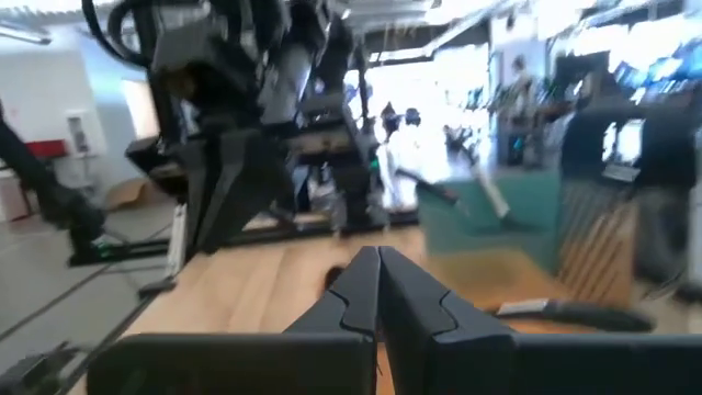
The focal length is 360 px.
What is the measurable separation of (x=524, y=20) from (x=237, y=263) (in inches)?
208.62

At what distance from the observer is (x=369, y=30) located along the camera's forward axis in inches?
191.36

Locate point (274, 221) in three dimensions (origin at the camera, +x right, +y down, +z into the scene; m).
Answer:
(-0.159, 0.047, 0.774)

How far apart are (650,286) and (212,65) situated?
0.418 metres

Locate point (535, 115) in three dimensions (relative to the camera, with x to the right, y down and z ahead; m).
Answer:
(2.335, -1.041, 4.392)

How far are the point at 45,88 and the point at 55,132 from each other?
1.670 feet

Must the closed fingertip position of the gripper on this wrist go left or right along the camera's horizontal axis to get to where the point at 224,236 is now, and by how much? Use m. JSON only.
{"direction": "left", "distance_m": 0.088}

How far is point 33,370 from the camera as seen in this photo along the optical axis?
35.1 cm

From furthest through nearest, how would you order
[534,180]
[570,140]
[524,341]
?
1. [534,180]
2. [570,140]
3. [524,341]

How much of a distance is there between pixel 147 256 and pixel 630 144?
33.34 inches

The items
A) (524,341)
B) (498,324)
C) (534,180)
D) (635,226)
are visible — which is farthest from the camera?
(534,180)

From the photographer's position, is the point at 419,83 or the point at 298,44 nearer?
the point at 298,44

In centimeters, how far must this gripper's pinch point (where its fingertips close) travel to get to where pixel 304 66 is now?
26.0

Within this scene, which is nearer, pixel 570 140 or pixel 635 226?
pixel 635 226

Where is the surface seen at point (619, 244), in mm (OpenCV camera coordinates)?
(251, 41, 326)

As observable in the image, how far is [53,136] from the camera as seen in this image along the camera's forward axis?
4.221 metres

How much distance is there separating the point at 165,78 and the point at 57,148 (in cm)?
531.2

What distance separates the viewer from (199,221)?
0.720ft

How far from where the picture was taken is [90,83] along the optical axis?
438.1cm

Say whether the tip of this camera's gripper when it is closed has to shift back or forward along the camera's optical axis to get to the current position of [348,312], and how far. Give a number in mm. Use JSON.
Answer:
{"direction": "back", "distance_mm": 45}

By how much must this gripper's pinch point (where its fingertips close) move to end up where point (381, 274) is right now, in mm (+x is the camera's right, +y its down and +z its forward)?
(-3, -1, -25)

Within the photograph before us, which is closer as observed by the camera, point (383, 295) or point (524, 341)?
point (524, 341)

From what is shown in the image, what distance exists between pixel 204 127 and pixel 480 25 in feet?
17.631

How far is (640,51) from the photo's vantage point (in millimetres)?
4238

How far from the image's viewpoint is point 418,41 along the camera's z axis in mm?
4854

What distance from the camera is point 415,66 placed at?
4893 millimetres

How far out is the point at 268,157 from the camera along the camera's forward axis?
0.240 meters
